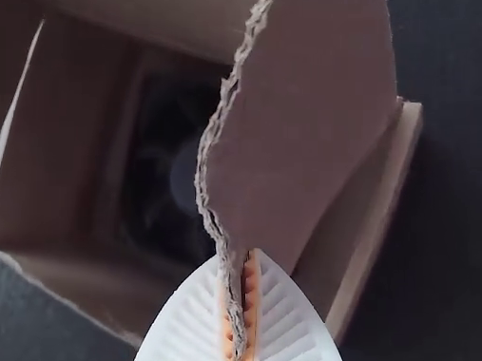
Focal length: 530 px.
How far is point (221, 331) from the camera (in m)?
0.118
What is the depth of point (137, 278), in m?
0.271
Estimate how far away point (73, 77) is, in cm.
26.1
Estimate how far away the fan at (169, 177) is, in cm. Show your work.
Physical span ≈ 9.6 cm
Edges: (167, 257), (173, 76)
Span in the image = √((173 - 167)² + (257 - 76)²) = 181 px
Distance from the camera = focal length · physical span / span in the image = 530 · 9.6 / 181 = 28.1 cm
